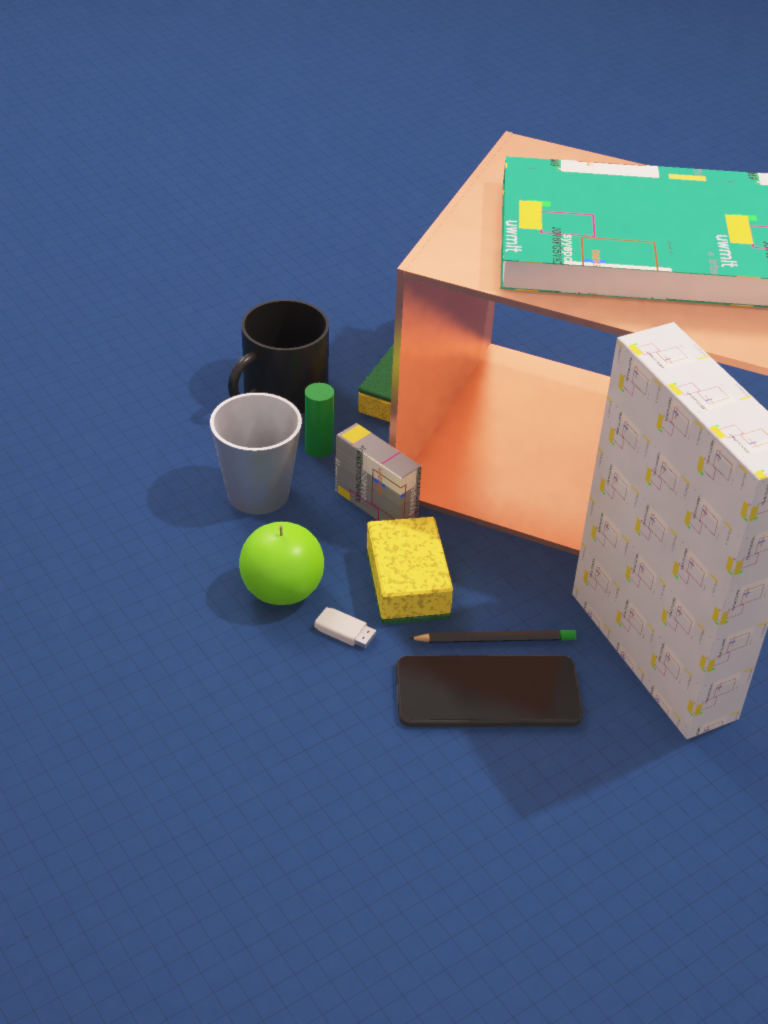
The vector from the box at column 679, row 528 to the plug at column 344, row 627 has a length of 0.31 m.
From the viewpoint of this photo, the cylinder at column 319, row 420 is 1.38 m away.
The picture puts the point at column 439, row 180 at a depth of 1.81 m.
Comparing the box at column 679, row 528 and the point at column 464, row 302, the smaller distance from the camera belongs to the box at column 679, row 528.
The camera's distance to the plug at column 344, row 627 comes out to 1.23 m.
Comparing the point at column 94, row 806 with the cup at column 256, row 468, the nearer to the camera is the point at column 94, row 806.
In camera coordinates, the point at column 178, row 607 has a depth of 1.26 m.
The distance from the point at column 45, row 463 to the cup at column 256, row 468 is 0.23 m.
